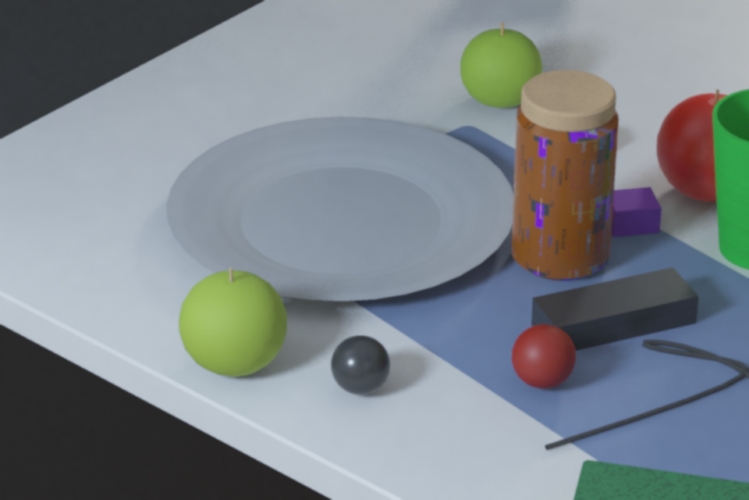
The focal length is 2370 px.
What's the range from the camera to the block at pixel 619,308?
1.62 m.
What's the range from the camera to point 640,479?
1.46 m.
What's the range from the camera to point 49,137?
1.86 m.
What's the range from the camera to the plate at pixel 342,207?
1.77 m.
What's the range from the camera to the ball at pixel 360,365?
1.55 m.
What's the range from the camera to point 347,198?
1.78 m.
what depth is point 38,277 at
1.69 m.
